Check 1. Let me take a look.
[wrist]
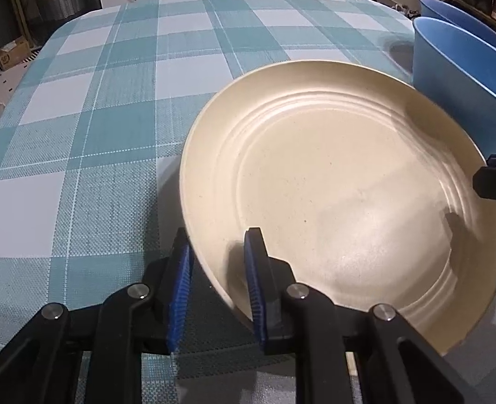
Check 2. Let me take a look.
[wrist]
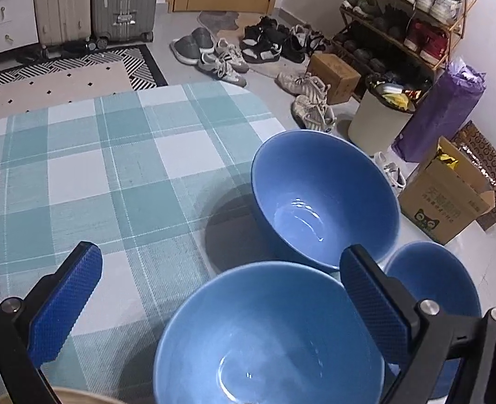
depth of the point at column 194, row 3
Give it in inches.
75.8
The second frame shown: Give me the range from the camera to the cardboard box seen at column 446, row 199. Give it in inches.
43.1
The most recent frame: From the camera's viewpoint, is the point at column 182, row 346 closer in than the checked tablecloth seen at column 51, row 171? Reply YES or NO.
YES
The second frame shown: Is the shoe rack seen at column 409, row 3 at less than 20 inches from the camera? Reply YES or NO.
NO
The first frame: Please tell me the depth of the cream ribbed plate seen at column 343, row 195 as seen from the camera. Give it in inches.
7.4
